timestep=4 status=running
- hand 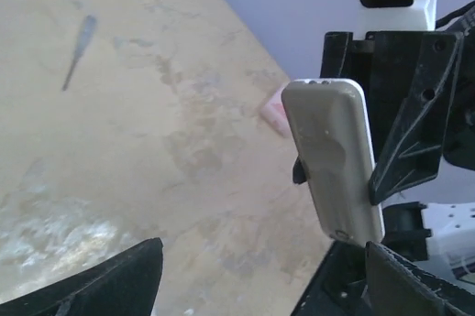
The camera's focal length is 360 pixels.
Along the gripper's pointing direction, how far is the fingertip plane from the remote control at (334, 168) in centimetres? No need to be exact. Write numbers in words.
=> Eight centimetres
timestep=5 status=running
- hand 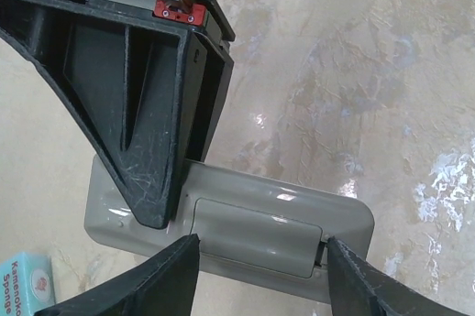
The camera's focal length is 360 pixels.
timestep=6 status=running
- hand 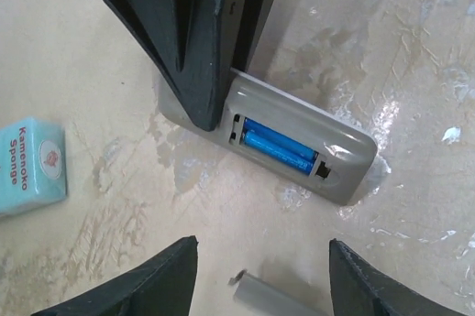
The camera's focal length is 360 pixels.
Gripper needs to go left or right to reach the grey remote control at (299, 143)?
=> Right
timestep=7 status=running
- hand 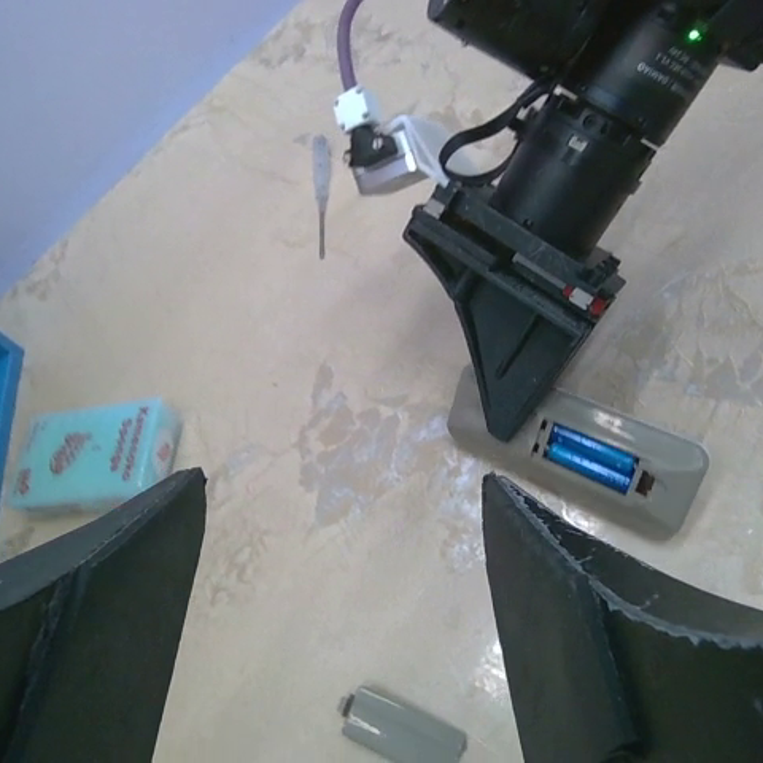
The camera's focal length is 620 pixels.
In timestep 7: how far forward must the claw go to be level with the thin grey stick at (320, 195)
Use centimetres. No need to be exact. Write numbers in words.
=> Thirty-nine centimetres
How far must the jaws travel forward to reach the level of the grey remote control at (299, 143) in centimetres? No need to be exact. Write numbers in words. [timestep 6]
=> Six centimetres
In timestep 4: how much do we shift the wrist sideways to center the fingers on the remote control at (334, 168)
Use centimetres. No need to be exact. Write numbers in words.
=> Four centimetres right
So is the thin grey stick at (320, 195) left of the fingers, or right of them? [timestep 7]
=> Left
